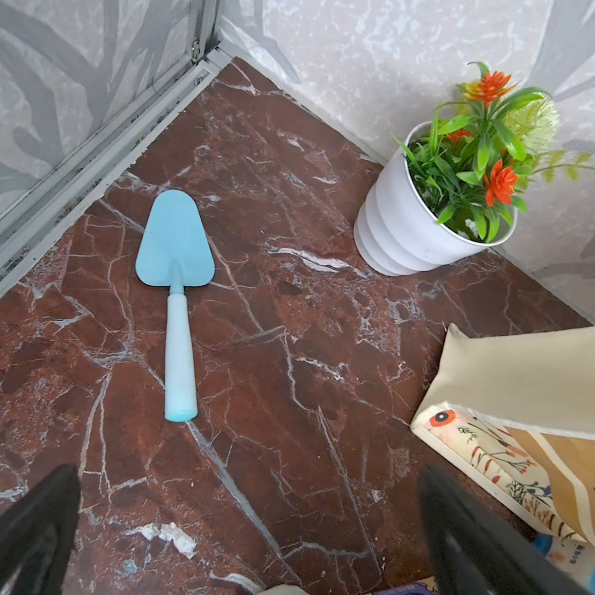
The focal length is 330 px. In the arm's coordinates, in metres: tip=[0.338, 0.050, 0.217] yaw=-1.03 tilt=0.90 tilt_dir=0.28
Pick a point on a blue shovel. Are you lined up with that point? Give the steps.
Blue shovel: pixel (177, 288)
Going straight down, the gripper lands at: (175, 457)
Gap right in the picture ≈ -0.011 m
Gap up in the picture ≈ 0.134 m
Picture right, in the arm's axes = (cos(yaw), sin(yaw)) = (cos(-1.03), sin(-1.03)) = (0.515, -0.857)
Picture up, in the arm's axes = (-sin(yaw), cos(yaw)) = (0.857, 0.515)
Move = gap right × picture right + gap up × picture up = -0.011 × (0.515, -0.857) + 0.134 × (0.857, 0.515) = (0.109, 0.078) m
Goal = tip + move = (0.338, 0.050) + (0.109, 0.078) = (0.447, 0.128) m
Distance to move = √(0.109² + 0.078²) = 0.134 m
Lined up (within 0.02 m)? 0.134 ≥ 0.02, so no
